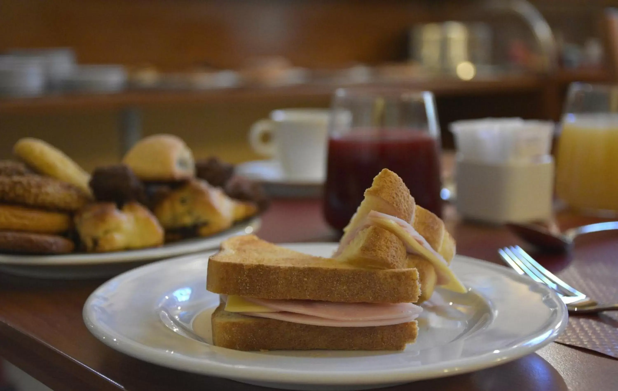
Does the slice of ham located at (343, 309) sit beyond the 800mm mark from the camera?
no
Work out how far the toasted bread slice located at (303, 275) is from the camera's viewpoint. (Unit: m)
Estimated at 0.493m.
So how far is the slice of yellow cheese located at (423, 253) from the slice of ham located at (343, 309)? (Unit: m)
About 0.058m apart.
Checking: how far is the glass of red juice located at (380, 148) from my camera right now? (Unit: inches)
It's about 28.5in away.
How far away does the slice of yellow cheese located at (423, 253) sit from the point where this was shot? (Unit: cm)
It's about 52.6cm away.
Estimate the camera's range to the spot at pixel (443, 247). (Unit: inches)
Roughly 21.7in from the viewpoint.
